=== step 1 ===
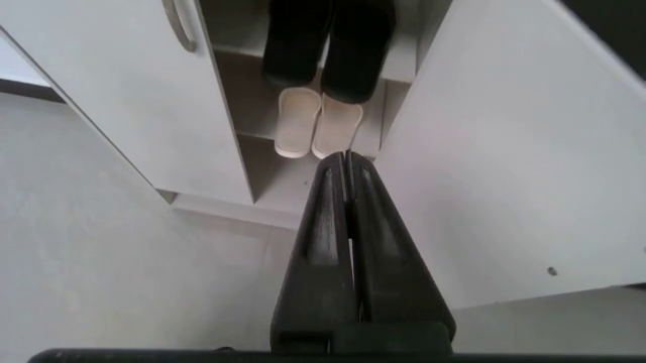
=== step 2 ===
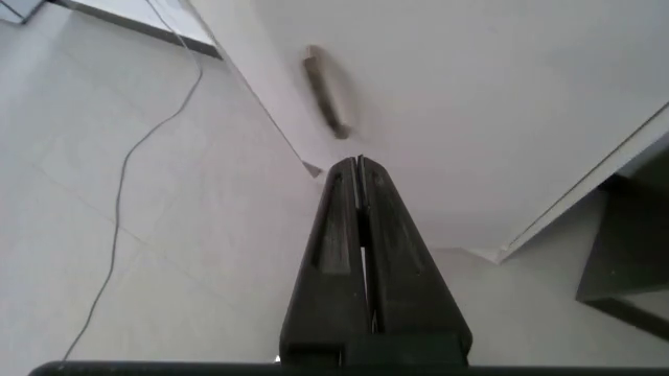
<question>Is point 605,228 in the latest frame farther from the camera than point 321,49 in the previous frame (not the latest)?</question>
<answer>yes</answer>
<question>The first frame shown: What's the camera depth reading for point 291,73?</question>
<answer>17.4 inches</answer>
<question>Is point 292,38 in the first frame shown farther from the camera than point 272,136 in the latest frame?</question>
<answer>no</answer>
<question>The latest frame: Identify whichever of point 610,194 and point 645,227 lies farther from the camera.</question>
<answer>point 610,194</answer>
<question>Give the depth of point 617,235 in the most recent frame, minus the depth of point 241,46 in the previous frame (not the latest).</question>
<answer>8.0 inches</answer>
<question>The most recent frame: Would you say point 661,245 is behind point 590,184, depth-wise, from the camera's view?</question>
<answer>yes</answer>
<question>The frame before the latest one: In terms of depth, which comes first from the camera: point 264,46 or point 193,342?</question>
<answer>point 264,46</answer>
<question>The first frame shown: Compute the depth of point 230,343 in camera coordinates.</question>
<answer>32.1 inches</answer>
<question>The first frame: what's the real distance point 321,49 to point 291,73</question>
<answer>2.2 inches</answer>
